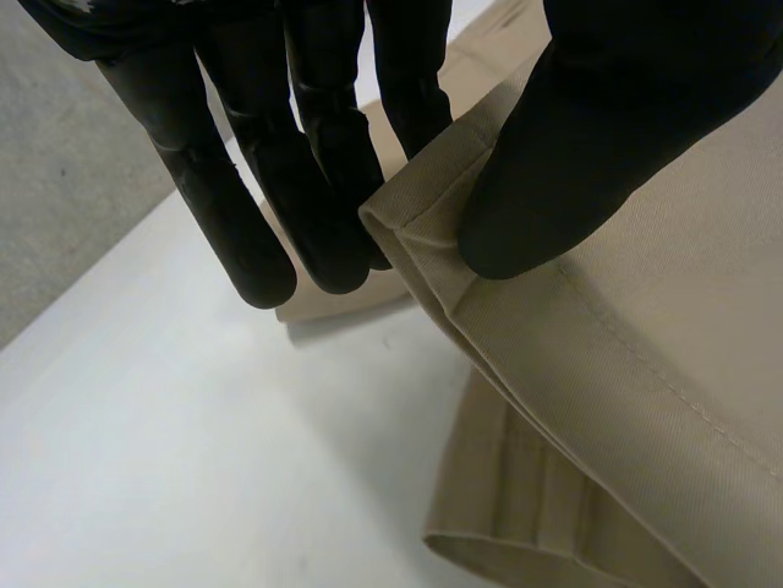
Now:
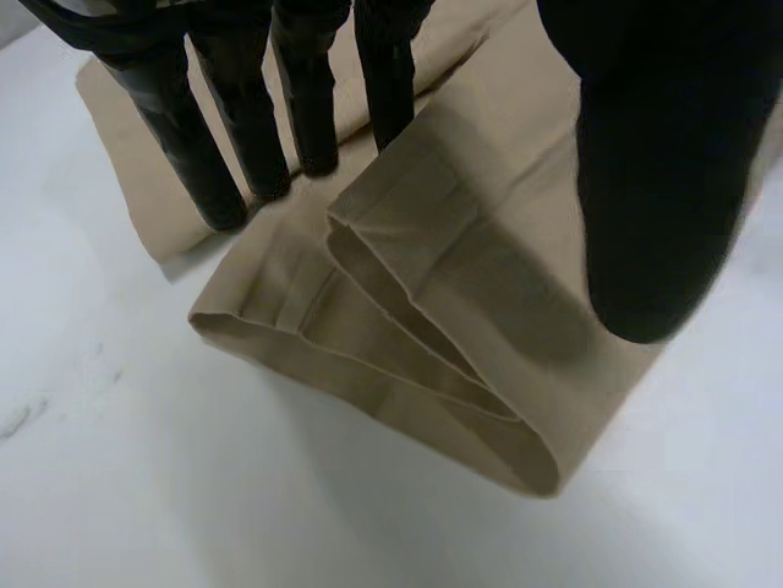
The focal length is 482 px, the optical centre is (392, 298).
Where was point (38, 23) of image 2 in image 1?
[168, 194]
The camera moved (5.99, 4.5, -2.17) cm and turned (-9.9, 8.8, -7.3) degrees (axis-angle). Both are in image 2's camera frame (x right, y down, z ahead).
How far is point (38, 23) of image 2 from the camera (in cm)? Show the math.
In image 1: (168, 194)
Lens distortion: small
Without the rotation = (168, 194) rotated by (9.9, -8.8, 7.3) degrees = (76, 50)
Disparity in x = 76 - 38 = 38 px
Pixels from centre = 76 - 392 = -316 px
Depth = (focal length · move right - pixels from centre · move ahead) / disparity = (482 · 5.99 - (-316) · (-2.17)) / 38 = (2887.18 - 685.72) / 38 = 2201.46 / 38 = 57.9 cm
